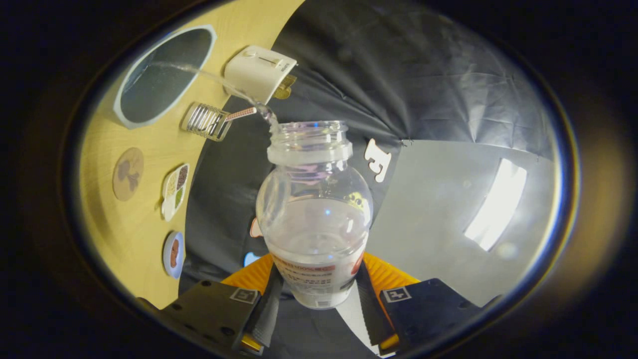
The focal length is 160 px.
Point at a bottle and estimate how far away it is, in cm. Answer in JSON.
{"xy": [313, 196], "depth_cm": 7.6}
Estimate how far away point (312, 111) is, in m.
0.901
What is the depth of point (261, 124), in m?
0.739
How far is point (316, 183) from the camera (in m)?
0.077
